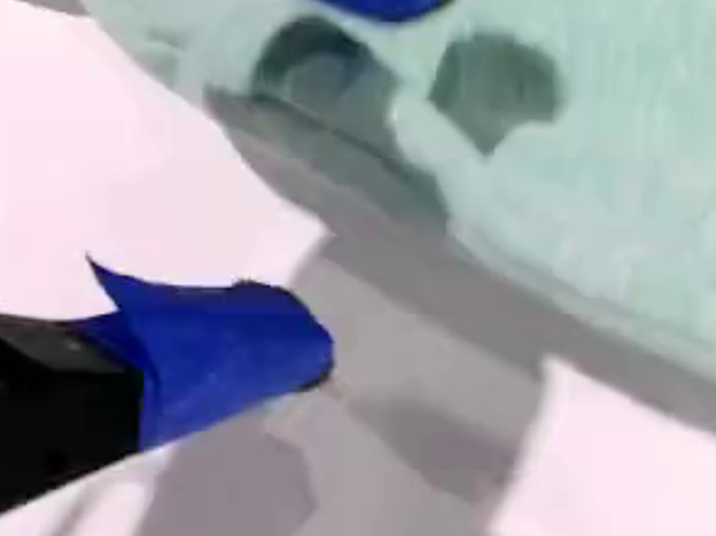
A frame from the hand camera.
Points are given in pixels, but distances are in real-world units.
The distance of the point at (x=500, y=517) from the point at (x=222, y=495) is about 4.2cm.
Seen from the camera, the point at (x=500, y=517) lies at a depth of 11.7cm.
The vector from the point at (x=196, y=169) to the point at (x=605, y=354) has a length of 6.9cm.
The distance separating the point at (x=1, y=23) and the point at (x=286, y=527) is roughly 10.7cm.
